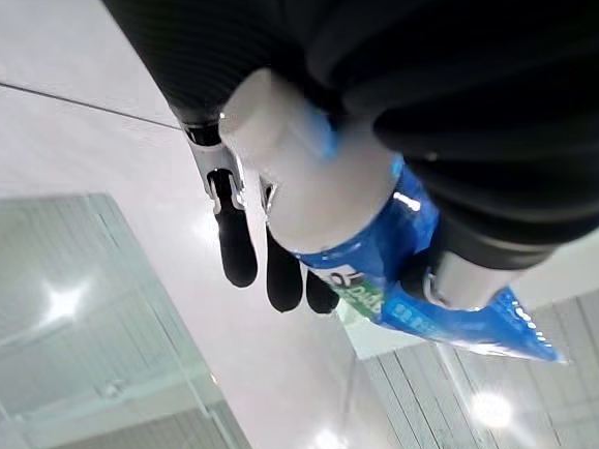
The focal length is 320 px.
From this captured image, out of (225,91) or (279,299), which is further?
(279,299)

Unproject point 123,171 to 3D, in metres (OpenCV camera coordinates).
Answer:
(-0.365, -0.109, 0.701)

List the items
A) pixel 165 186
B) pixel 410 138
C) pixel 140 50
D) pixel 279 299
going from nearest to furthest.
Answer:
pixel 410 138 < pixel 140 50 < pixel 279 299 < pixel 165 186

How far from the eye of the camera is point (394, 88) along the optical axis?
4.9 centimetres

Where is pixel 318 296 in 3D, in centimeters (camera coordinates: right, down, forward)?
(0.9, 3.6, 16.0)

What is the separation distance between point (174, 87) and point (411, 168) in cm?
6.0

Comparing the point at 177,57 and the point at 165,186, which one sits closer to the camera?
the point at 177,57

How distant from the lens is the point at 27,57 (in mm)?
603

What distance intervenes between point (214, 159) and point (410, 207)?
3.68 inches

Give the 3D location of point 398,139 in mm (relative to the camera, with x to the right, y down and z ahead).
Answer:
(17, -14, 55)

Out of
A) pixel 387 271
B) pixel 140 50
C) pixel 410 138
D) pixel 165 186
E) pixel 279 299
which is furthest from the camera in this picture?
pixel 165 186

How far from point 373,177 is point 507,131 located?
1.31 inches

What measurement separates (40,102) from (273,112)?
727mm

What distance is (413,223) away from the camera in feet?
0.349

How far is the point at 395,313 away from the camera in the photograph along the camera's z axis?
11.4 cm

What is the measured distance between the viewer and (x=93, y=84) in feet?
2.302

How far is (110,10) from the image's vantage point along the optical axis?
0.066 m

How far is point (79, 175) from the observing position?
2.019ft

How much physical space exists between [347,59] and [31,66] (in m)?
0.768

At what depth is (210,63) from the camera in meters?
0.068

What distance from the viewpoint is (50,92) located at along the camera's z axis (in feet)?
2.027

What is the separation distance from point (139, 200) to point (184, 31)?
72.5 centimetres

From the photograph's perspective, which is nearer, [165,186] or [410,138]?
[410,138]
